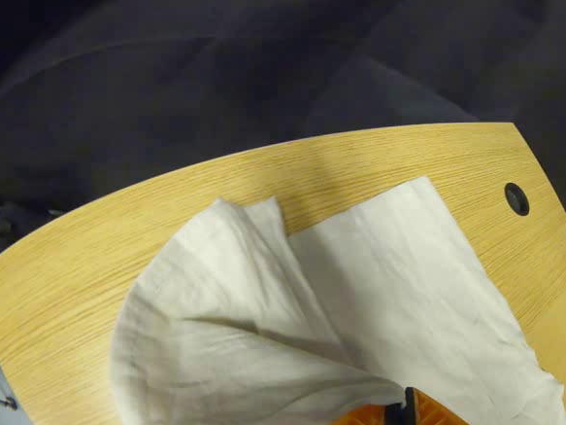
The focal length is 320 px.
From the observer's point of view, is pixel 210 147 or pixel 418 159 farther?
pixel 210 147

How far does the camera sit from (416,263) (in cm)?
28.6

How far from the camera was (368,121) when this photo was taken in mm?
591

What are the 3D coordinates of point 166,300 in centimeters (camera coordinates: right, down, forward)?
(-9.5, 6.8, 22.2)

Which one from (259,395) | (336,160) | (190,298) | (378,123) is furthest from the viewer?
(378,123)

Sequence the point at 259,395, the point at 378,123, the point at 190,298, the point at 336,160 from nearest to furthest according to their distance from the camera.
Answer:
1. the point at 259,395
2. the point at 190,298
3. the point at 336,160
4. the point at 378,123

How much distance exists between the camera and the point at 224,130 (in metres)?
0.629

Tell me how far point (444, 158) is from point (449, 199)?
0.074m

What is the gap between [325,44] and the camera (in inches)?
17.82

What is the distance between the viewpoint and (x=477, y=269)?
0.967 ft

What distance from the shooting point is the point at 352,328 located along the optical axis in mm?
247

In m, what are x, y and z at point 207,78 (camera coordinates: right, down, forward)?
(-0.156, -0.266, 0.496)

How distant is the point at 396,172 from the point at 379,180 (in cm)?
3.0

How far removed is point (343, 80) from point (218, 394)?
1.824 ft

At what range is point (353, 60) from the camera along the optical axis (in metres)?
0.483

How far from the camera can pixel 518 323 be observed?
0.277m

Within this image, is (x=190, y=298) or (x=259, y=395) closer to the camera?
(x=259, y=395)

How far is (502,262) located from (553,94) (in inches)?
14.62

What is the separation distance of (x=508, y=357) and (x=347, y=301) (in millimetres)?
221

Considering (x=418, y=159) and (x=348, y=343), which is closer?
(x=348, y=343)

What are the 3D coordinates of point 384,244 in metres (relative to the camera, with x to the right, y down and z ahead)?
(0.097, 0.034, 0.283)

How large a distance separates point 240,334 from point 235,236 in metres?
0.081

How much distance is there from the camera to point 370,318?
0.831 ft
